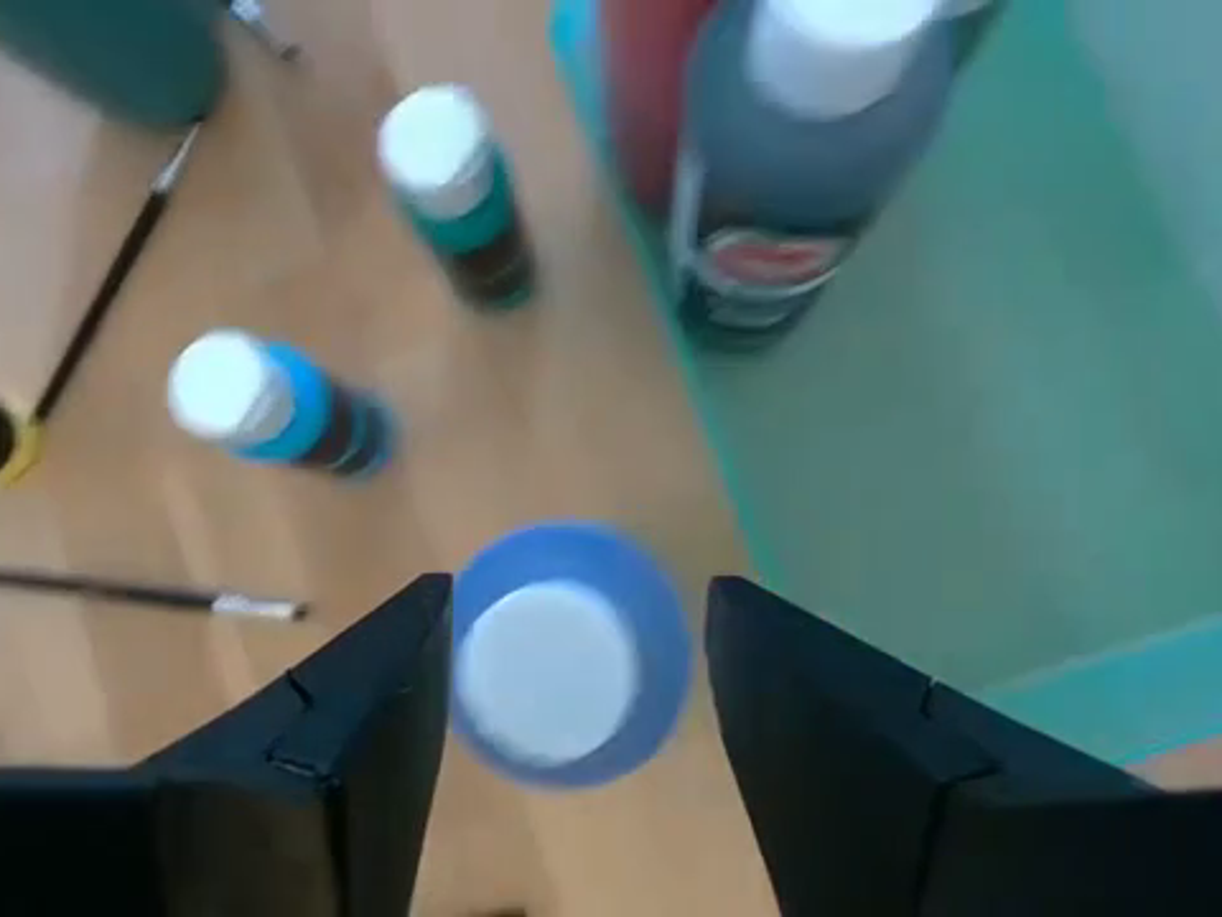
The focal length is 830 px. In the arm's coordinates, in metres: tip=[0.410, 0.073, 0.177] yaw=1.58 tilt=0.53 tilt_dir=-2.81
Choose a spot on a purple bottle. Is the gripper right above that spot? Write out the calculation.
Purple bottle: at (558, 658)
Where the gripper would land: (589, 608)
Gap right in the image ≈ -0.005 m
Gap up in the image ≈ -0.008 m
Image right, in the arm's axes = (cos(yaw), sin(yaw)) = (cos(1.58), sin(1.58)) = (-0.009, 1.000)
Image up, in the arm's axes = (-sin(yaw), cos(yaw)) = (-1.000, -0.009)
Move = gap right × image right + gap up × image up = -0.005 × (-0.009, 1.000) + (-0.008) × (-1.000, -0.009) = (0.008, -0.005) m
New position = tip + move = (0.410, 0.073) + (0.008, -0.005) = (0.418, 0.068) m
Length of the move = √(0.008² + (-0.005)²) = 0.009 m
Lined up (within 0.02 m)? 0.009 < 0.02, so yes
